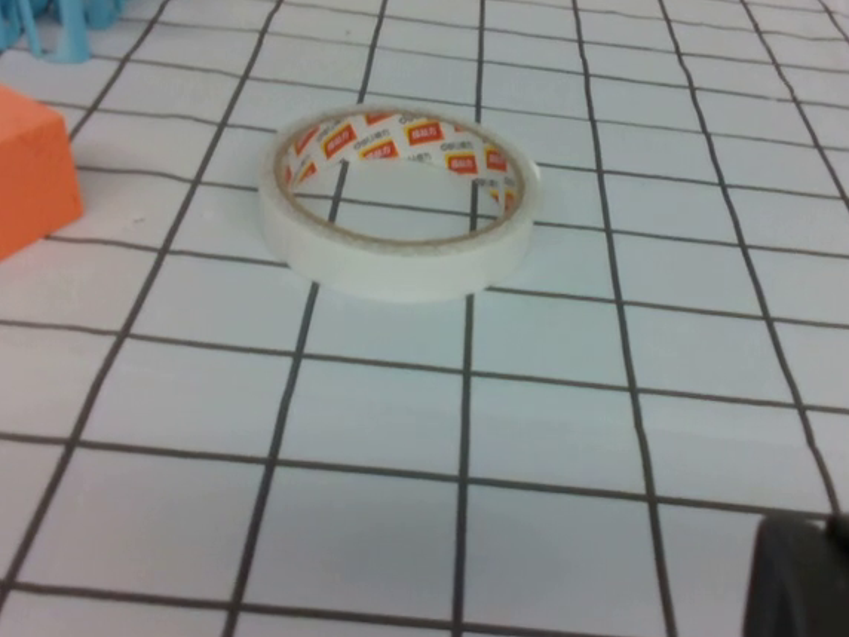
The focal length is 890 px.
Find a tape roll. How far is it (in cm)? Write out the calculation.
Location: (400, 201)
Opposite edges: (258, 178), (531, 232)
Apparent span = √((531 - 258)² + (232 - 178)²) = 278 px
Actual span ≈ 9.0 cm
Depth = focal length × actual span / apparent span = 890 × 9.0 / 278 = 28.8 cm
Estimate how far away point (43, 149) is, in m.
0.27
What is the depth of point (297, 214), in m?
0.28
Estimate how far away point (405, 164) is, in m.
0.34
